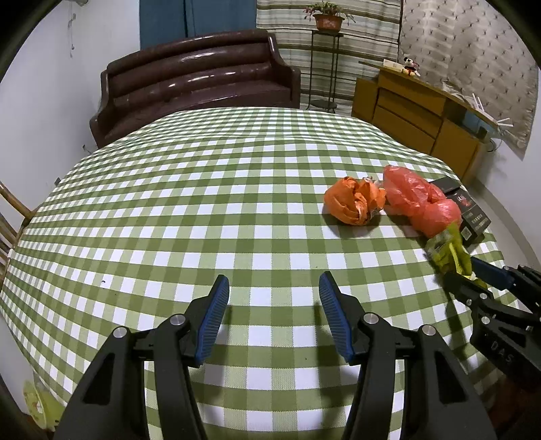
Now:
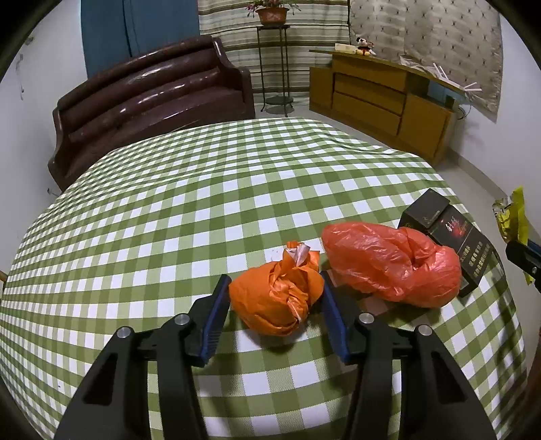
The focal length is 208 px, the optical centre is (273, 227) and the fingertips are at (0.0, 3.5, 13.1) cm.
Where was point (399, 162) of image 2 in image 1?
[428, 161]
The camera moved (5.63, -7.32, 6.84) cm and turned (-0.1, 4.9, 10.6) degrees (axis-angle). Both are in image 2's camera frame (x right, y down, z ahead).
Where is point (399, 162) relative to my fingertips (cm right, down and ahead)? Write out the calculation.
Match in image 1: (428, 161)
Lens distortion: too large to triangulate
Estimated depth ≈ 21.1 cm
Right of the camera ≈ 15.5 cm
Down from the camera ≈ -8.0 cm
Offset = (right, down, depth) - fingertips = (15.5, -8.0, 21.1) - (0.0, 3.5, 13.1) = (15.5, -11.5, 8.0) cm
Between the fingers? no
